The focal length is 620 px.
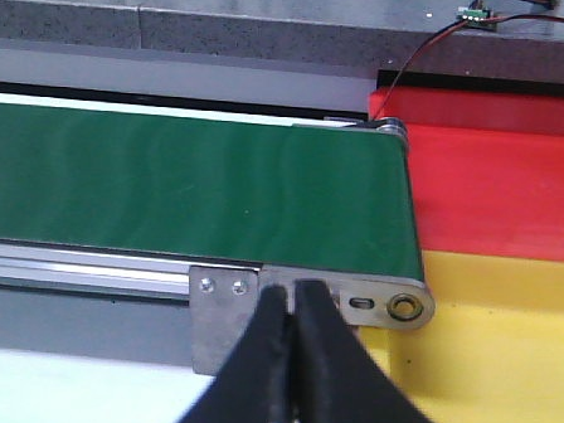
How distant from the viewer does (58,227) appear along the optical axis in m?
0.311

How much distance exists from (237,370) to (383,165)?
304 millimetres

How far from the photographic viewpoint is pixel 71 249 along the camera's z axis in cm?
29.8

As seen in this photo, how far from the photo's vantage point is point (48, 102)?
0.590m

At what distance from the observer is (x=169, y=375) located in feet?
1.078

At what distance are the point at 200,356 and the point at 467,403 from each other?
13.5 centimetres

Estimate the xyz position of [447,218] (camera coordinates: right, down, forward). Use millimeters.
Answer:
(121, 5, 455)

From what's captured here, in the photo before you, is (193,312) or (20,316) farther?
(20,316)

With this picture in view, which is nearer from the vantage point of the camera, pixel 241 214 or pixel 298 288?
pixel 298 288

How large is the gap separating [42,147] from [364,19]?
308 millimetres

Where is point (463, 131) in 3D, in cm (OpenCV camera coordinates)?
(17.0, -7.4, 57.3)

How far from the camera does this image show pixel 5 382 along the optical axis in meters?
0.322

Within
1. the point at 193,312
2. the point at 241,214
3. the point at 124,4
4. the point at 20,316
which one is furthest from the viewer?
the point at 124,4

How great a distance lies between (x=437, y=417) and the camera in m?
0.309

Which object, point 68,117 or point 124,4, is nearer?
point 68,117

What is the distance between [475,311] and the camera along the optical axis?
1.220ft

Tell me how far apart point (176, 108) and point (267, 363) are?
53.9 centimetres

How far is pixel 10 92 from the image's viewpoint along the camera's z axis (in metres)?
0.620

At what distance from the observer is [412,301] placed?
289 mm

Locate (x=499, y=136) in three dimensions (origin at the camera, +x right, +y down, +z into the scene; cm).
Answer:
(20.0, -6.9, 56.9)

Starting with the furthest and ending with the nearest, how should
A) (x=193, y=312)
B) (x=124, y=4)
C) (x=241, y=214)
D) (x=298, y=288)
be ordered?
1. (x=124, y=4)
2. (x=241, y=214)
3. (x=193, y=312)
4. (x=298, y=288)

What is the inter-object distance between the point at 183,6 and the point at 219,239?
326mm

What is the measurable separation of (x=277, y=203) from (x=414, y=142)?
0.825 feet
